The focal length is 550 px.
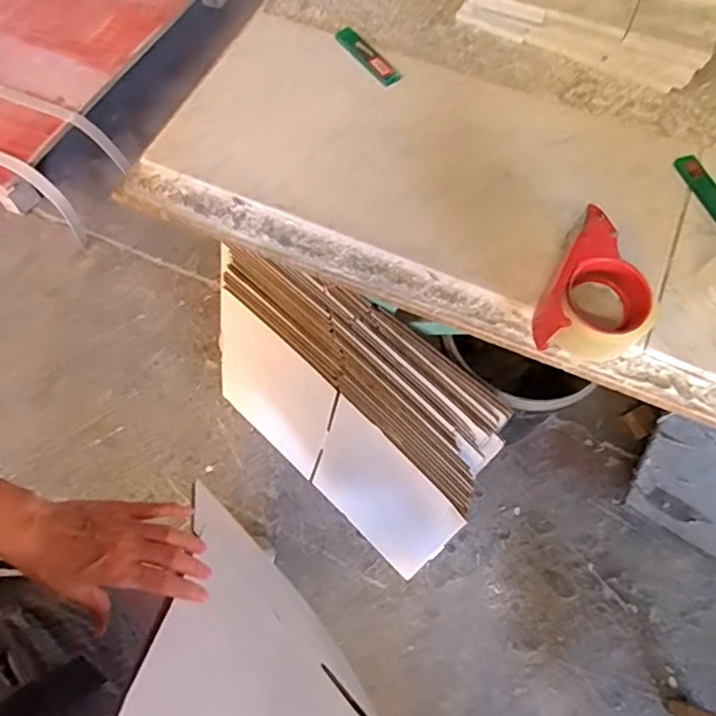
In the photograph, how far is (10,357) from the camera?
4.767 ft

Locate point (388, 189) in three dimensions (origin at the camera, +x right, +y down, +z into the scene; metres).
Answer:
(0.036, -0.198, 0.644)

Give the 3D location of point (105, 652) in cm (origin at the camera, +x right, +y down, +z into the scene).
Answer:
(-24.4, 28.4, 52.9)

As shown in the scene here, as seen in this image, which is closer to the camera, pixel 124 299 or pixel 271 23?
pixel 271 23

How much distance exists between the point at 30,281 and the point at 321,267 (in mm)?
1286

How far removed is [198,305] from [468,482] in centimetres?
94.3

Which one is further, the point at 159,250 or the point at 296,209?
the point at 159,250

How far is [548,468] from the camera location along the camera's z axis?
131.6 cm

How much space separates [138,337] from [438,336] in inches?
33.92

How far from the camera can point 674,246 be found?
612 millimetres

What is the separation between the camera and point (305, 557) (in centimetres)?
121.8

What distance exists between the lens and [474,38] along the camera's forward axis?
77.1 centimetres

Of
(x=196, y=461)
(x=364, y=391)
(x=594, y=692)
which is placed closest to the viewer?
(x=364, y=391)

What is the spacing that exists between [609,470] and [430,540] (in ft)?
1.70

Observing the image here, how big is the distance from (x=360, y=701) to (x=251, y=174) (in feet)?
2.24

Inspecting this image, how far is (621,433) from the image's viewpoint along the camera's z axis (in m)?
1.35

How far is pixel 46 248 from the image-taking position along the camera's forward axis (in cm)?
162.2

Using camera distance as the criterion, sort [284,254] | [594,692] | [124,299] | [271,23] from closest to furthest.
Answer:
1. [284,254]
2. [271,23]
3. [594,692]
4. [124,299]

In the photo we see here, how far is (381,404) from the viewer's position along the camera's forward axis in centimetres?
98.7

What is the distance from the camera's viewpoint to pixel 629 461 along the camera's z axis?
1309 millimetres

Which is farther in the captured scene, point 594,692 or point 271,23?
point 594,692

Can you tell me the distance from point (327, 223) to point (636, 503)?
3.164 ft

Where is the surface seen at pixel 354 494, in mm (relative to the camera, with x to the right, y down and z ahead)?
(-8, 306, 1234)
